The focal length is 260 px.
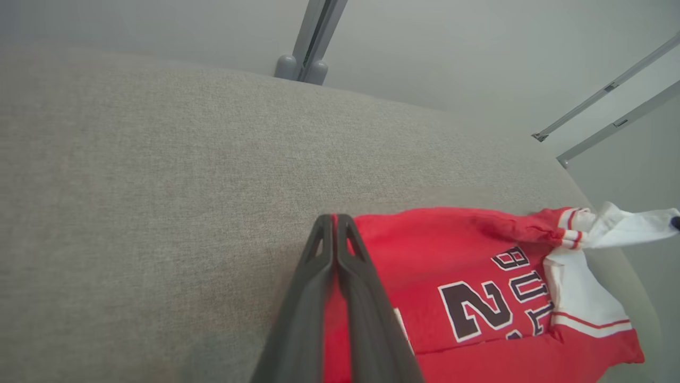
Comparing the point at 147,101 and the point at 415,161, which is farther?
the point at 415,161

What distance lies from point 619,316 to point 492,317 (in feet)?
0.662

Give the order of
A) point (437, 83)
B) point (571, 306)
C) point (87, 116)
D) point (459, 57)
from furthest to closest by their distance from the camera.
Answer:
1. point (437, 83)
2. point (459, 57)
3. point (571, 306)
4. point (87, 116)

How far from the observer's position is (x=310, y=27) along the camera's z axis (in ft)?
1.639

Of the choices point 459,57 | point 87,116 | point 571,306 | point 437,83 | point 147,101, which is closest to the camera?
point 87,116

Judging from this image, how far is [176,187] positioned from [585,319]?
0.407 meters

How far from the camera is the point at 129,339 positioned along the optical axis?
117mm

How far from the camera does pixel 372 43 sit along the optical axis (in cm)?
56.7

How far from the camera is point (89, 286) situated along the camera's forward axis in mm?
120

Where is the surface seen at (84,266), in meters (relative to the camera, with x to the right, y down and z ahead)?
(-0.128, 0.031, 0.123)

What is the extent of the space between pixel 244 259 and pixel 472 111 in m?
0.923

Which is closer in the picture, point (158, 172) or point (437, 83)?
point (158, 172)

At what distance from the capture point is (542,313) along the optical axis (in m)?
0.258

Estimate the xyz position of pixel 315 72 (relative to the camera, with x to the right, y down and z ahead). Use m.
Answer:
(-0.058, -0.300, 0.586)

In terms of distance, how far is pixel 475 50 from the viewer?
2.133ft

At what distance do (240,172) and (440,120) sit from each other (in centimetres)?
35.2

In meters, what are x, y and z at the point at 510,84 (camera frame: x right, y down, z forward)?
(0.528, -0.375, 0.790)

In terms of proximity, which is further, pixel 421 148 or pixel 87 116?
pixel 421 148

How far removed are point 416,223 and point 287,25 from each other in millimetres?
478

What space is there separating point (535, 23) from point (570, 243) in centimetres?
65.2

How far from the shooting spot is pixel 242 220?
173 mm

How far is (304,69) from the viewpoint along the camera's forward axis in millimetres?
565

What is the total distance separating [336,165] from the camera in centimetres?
24.5
